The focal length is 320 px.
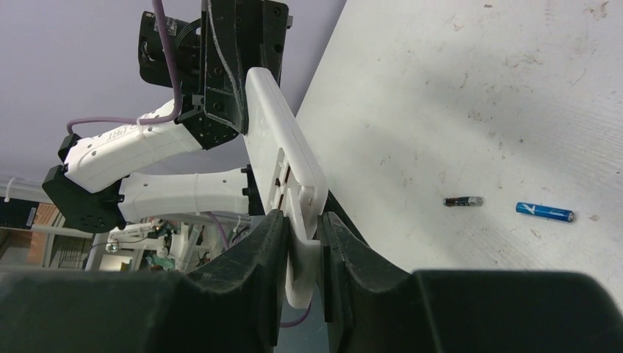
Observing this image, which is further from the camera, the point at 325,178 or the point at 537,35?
the point at 537,35

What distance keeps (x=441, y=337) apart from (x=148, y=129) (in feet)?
1.437

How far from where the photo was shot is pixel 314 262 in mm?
117

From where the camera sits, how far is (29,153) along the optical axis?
65.9 cm

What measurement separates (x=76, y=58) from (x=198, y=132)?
413mm

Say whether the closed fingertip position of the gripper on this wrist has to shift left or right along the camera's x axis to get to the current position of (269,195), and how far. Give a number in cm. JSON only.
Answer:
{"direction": "left", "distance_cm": 1.9}

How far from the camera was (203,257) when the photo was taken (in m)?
1.427

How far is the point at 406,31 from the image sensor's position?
505 millimetres

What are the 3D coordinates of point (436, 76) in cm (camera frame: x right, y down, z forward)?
(17.3, -13.4, 43.0)

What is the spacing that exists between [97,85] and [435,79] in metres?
0.640

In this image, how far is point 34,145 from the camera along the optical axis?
65.5cm

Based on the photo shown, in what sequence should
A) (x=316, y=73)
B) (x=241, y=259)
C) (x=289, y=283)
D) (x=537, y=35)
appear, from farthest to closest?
(x=316, y=73)
(x=537, y=35)
(x=289, y=283)
(x=241, y=259)

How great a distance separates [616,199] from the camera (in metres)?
0.245

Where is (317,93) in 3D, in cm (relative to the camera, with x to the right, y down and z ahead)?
(1.9, -18.9, 72.8)

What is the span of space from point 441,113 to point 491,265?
0.637 ft

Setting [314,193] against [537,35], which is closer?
[314,193]

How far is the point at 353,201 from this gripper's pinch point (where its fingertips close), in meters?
0.388

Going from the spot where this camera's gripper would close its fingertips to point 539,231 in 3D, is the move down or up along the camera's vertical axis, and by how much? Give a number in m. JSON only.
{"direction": "down", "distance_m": 0.032}

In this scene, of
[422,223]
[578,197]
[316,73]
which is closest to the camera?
[578,197]

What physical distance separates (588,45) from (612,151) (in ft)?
0.338

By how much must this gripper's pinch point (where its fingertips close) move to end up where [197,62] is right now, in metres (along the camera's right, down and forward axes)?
(-0.114, -0.137, 0.183)

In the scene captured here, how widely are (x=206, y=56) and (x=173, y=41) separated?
75 mm

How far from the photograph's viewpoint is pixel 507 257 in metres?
0.304

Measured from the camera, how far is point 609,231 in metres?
0.244

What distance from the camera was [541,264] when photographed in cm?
27.8

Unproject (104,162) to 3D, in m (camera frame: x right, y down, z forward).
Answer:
(-0.270, -0.018, 0.417)

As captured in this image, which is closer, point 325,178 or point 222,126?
point 325,178
